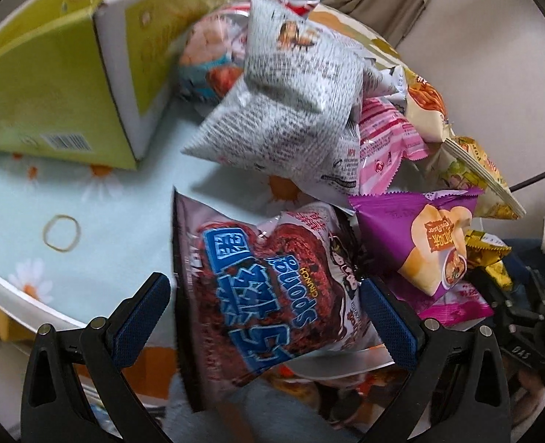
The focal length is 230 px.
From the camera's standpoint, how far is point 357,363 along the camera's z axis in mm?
128

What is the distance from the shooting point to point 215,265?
0.308ft

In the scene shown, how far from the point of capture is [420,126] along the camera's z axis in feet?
0.54

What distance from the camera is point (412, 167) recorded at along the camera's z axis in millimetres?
239

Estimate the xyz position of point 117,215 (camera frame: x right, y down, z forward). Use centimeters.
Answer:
(-11.1, -0.3, 13.5)

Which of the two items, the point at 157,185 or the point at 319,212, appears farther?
the point at 157,185

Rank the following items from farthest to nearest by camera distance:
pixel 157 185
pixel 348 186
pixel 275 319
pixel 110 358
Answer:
pixel 157 185, pixel 348 186, pixel 275 319, pixel 110 358

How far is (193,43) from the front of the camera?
10.9 cm

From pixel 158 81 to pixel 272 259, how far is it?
0.451 feet

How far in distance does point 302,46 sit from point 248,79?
0.110ft

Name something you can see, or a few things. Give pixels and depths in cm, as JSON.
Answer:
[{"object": "red bag", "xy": [267, 298], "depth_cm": 8.8}]

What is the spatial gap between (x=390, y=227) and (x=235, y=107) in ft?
0.33

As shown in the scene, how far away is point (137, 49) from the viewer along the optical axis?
0.07 meters

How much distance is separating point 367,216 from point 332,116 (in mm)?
51

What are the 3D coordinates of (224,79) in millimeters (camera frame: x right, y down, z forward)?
(-29, -86, 116)

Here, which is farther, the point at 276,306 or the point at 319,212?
the point at 319,212

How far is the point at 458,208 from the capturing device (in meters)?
0.12

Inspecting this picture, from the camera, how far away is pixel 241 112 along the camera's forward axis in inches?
4.00
